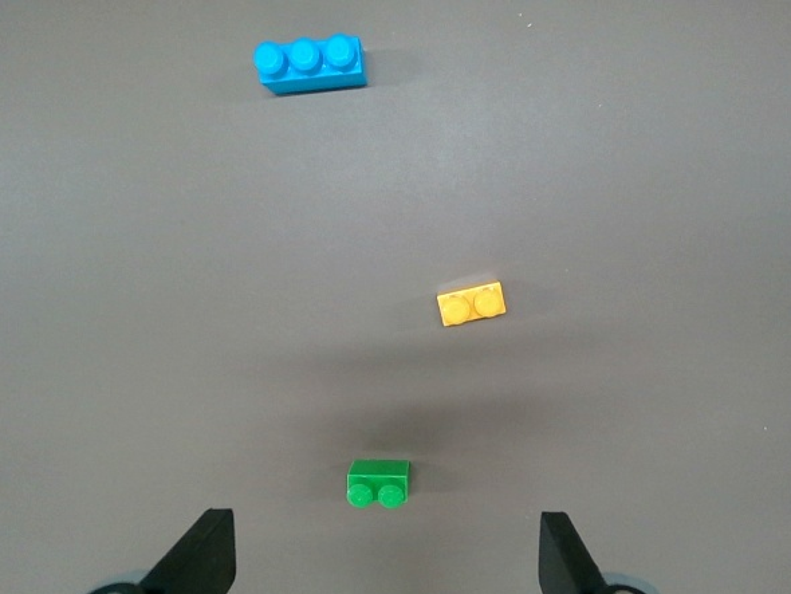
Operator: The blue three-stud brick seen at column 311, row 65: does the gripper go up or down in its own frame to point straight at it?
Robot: Up.
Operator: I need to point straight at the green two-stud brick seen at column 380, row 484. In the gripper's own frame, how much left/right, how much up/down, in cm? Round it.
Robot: Left 3 cm; down 13 cm.
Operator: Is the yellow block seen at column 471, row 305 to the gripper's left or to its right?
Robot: Right.
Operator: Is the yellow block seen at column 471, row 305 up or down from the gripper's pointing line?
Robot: Up.
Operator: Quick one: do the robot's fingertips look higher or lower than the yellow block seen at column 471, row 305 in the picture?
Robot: Lower.
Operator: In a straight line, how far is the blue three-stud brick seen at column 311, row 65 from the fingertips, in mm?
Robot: 422 mm.
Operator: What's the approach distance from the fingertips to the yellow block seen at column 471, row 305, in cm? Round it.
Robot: 34 cm.
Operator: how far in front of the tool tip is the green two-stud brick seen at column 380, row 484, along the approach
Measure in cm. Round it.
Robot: 36 cm.
